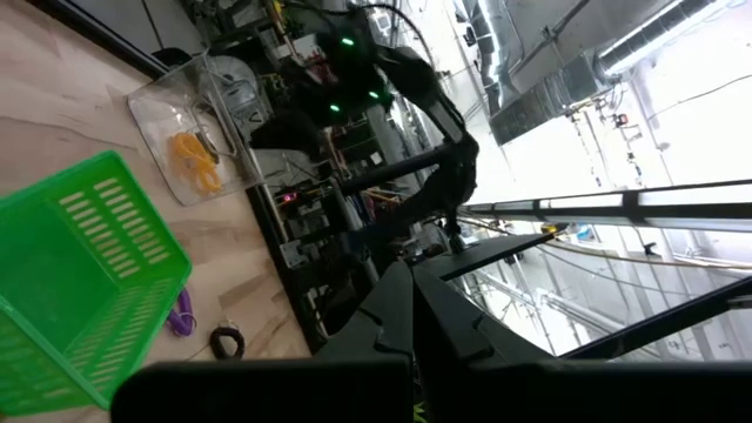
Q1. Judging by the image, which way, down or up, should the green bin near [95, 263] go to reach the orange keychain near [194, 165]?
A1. up

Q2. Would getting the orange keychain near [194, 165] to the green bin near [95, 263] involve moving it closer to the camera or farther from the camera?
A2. closer

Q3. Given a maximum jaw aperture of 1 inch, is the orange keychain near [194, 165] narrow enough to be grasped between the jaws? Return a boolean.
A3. false

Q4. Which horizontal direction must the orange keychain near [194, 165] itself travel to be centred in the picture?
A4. right

